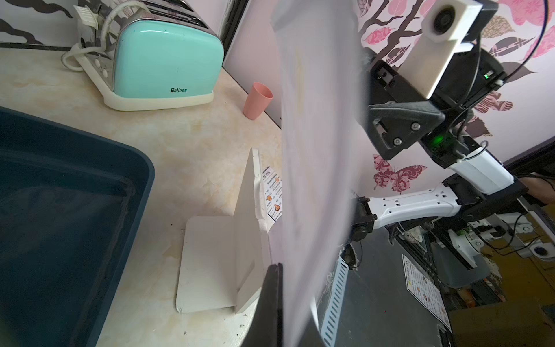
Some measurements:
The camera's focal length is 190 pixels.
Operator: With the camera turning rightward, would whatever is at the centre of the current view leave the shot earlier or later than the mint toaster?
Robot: Later.
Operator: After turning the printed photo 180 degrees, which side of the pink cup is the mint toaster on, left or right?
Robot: Right.
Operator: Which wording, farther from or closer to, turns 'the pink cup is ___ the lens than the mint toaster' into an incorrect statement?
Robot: Closer to.
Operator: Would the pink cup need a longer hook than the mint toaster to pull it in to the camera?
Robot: Yes.
